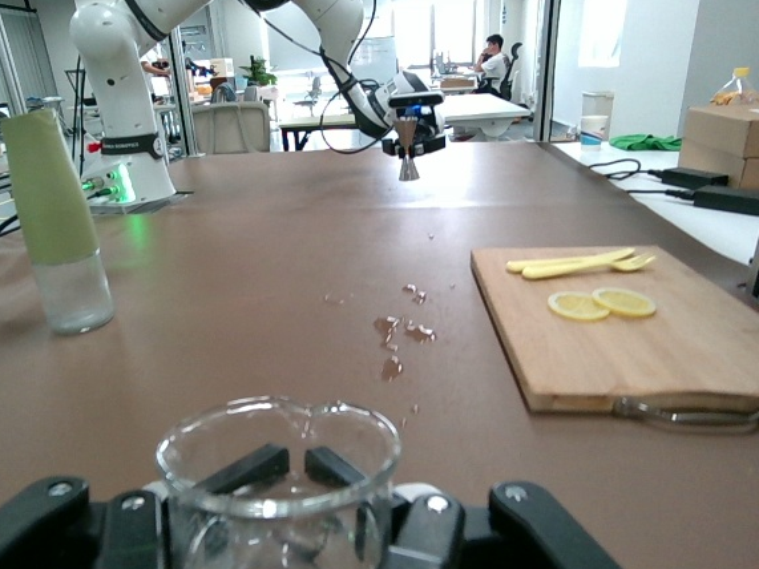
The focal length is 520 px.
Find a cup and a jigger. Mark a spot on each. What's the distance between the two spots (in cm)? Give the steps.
Cup: at (258, 515), depth ≈ 11.0 cm
Jigger: at (406, 125), depth ≈ 102.7 cm
Gap in the image plane ≈ 37.6 cm
Depth gap = 102.7 - 11.0 = 91.7 cm
Total distance = sqrt(gap in the image plane^2 + depth gap^2) = sqrt(37.6^2 + 91.7^2) = 99.1 cm
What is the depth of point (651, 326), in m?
0.468
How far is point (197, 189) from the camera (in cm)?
124.3
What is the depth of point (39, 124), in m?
0.500
